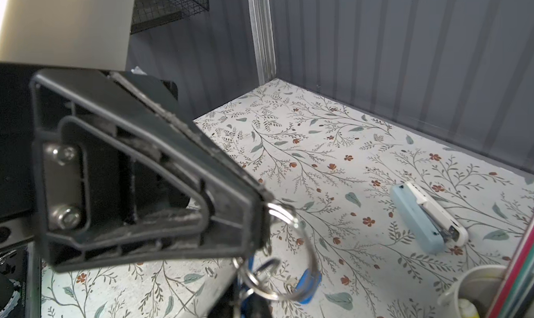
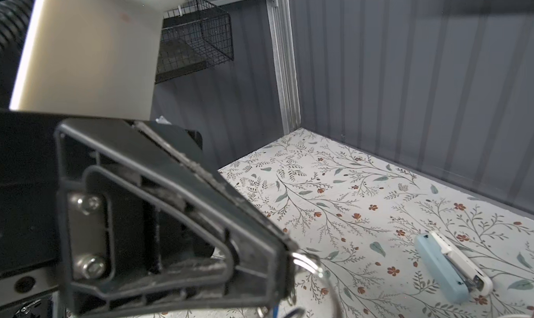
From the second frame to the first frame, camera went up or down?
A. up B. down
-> B.
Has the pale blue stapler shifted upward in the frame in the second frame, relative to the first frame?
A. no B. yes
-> A.
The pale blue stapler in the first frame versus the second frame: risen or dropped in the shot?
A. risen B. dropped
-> A.
